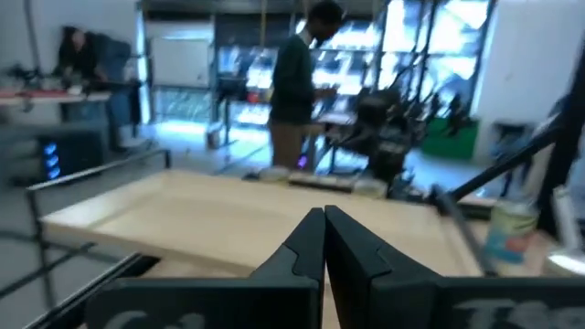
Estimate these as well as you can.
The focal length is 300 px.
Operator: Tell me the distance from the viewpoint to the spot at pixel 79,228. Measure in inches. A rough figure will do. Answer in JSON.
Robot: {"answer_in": 11}
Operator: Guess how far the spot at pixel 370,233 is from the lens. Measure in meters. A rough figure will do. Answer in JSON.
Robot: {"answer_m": 0.08}
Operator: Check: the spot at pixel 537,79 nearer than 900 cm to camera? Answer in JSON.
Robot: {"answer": true}
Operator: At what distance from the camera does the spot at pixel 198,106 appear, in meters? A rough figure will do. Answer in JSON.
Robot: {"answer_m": 4.59}
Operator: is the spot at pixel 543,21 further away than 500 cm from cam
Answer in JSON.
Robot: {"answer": false}
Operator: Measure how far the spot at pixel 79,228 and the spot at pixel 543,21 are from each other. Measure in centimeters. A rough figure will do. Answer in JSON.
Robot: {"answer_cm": 485}
